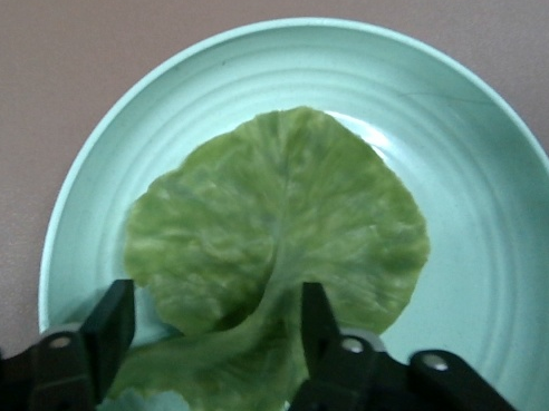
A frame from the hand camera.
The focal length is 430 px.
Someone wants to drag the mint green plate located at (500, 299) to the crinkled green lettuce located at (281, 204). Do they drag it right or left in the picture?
Left.
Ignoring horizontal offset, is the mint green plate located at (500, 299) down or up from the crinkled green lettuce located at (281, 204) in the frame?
Down.
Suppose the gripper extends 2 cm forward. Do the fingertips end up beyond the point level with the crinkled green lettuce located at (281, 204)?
Yes.
